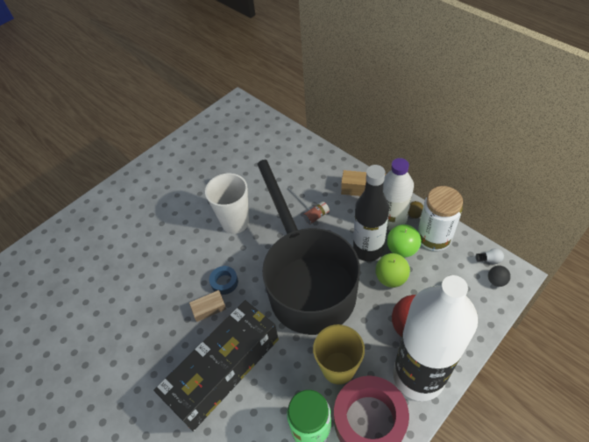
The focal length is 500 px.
Operator: the depth at the bottle at (371, 217)?
Robot: Roughly 865 mm.
Operator: How far does the box at (217, 365) lie from the point of view of this shot?
Robot: The box at (217, 365) sits about 808 mm away.
Operator: Depth order question: does the cup at (338, 352) come after the spot at (80, 159) going away from the camera? Write 1 for yes and 0 for no.
Robot: 0
Operator: depth of the spot at (550, 203)
Robot: It's roughly 1161 mm from the lens.
